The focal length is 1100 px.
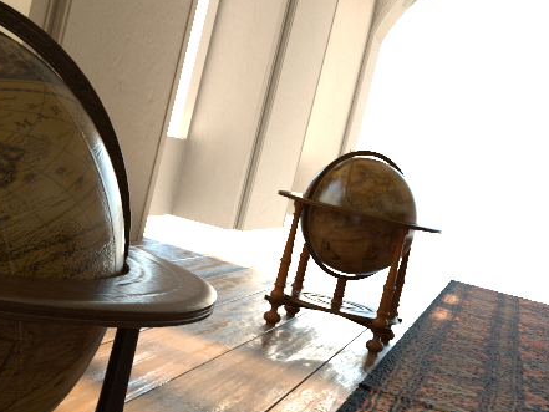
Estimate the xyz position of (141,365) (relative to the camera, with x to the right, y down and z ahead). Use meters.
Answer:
(-0.71, 0.85, 5.86)

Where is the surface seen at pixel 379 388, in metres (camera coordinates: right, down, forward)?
(0.61, 1.09, 6.67)

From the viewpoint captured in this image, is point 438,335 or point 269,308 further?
point 438,335

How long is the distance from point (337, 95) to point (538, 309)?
9.56 metres

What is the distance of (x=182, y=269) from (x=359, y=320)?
5.97 m

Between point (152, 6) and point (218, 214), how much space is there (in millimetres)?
5918

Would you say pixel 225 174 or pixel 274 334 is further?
pixel 225 174

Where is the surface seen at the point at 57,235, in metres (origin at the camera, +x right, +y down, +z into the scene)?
(-0.36, 0.05, 1.80)

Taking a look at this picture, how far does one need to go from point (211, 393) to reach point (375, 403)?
3.62ft

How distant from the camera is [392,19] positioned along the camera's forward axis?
81.4ft

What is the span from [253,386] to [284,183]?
502 inches

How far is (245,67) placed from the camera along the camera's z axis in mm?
15995

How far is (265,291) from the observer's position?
10149 mm

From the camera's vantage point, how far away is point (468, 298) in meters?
14.3

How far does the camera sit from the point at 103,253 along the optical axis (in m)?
1.93

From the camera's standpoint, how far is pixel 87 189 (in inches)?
74.5

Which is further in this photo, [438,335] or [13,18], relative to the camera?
[438,335]

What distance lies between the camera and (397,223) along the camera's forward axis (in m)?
8.02

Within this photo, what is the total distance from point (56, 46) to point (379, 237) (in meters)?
6.18

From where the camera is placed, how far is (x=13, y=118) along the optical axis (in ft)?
5.87

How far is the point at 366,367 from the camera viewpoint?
7.50 meters

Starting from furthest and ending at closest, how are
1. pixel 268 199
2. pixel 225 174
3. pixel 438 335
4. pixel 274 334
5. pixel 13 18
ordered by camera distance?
1. pixel 268 199
2. pixel 225 174
3. pixel 438 335
4. pixel 274 334
5. pixel 13 18

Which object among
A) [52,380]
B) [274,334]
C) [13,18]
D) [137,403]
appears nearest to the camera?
[52,380]
